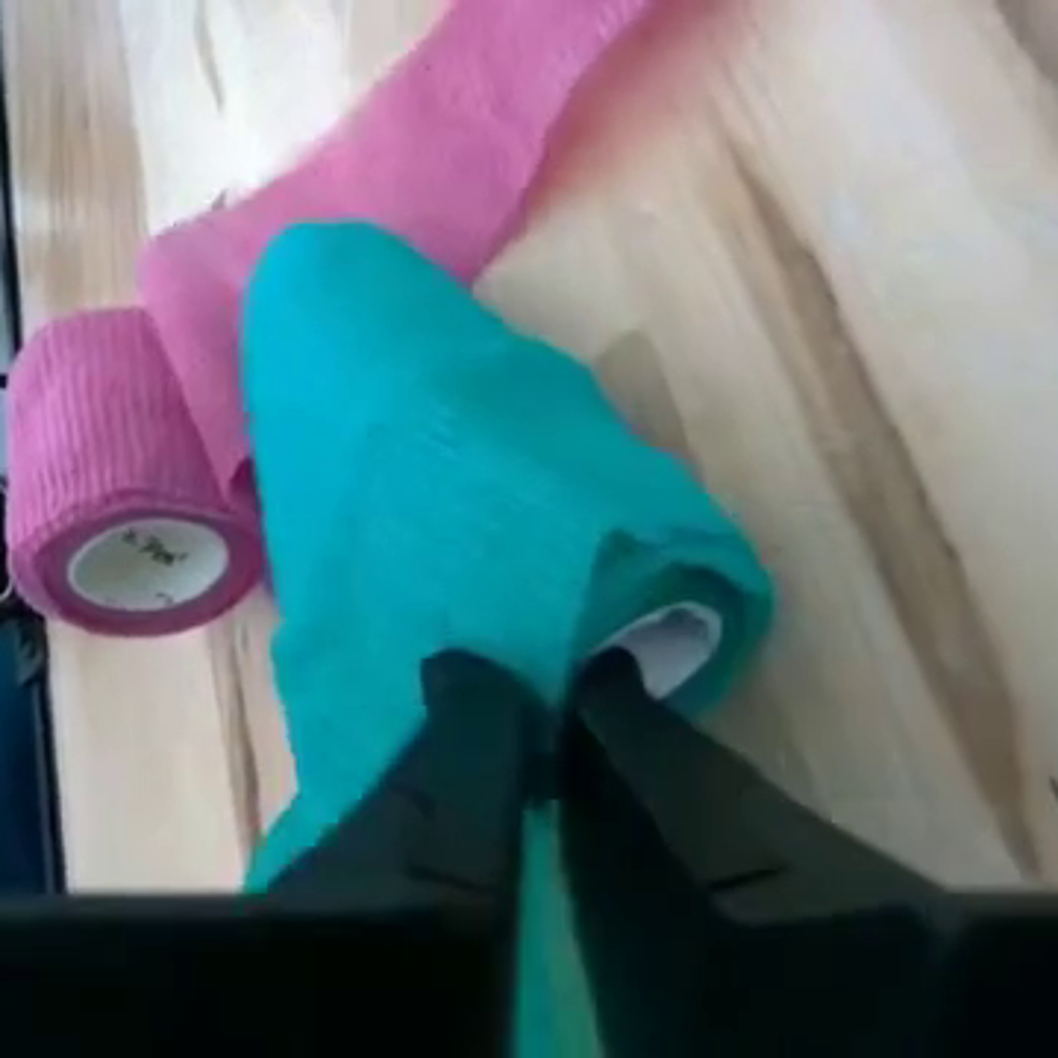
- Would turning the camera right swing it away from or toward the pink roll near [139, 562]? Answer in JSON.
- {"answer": "away from"}
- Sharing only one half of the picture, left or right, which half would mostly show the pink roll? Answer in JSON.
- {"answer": "left"}
